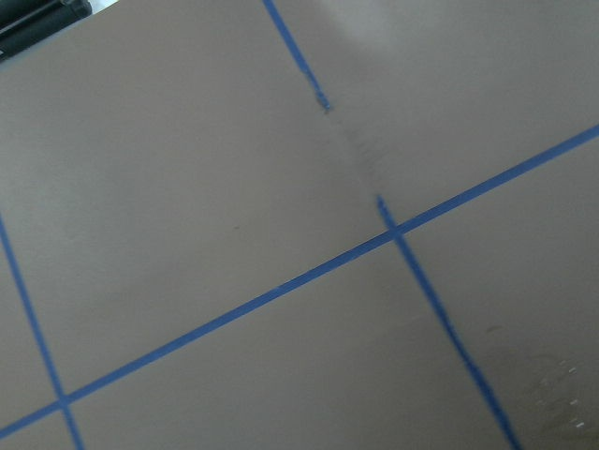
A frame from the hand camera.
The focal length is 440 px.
Could you estimate how far the spot at pixel column 477, row 293 is from the camera in mm?

410 mm

Checking: how far is the spot at pixel column 245, row 81 from my camera right now in mm?

483 mm

How far are the spot at pixel column 561, row 15 and the spot at pixel column 399, row 426 from each other in mm?

432 mm

closer to camera: the spot at pixel column 71, row 269 or the spot at pixel column 399, row 426?

The spot at pixel column 399, row 426

How much distance lies between the spot at pixel column 245, row 81 and the spot at pixel column 477, row 293, point to point in mm?

328 mm

Tell me the distance from the viewpoint to the spot at pixel column 87, row 211. (Unit: mm)

495 mm

How far from the camera would you say the spot at pixel column 388, row 205 is in mm?

436 mm

What depth does the camera see the spot at pixel column 561, row 15 at in mm?

432 mm

